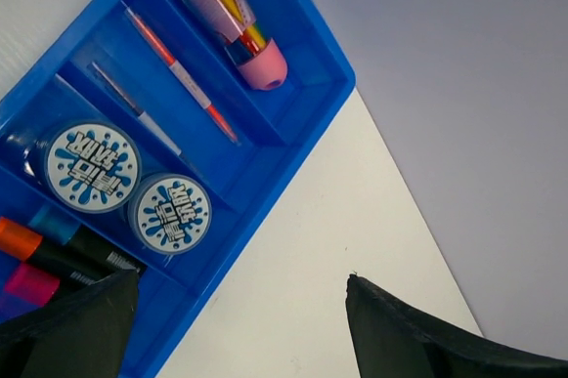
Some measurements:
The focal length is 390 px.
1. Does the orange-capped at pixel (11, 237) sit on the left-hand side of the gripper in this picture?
yep
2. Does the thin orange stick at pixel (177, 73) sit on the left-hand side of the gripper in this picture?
yep
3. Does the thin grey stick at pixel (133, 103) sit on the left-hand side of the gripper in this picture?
yep
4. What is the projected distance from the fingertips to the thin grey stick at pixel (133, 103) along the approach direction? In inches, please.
8 in
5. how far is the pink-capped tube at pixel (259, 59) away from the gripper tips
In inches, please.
11 in
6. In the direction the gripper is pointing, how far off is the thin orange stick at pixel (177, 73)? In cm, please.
25 cm
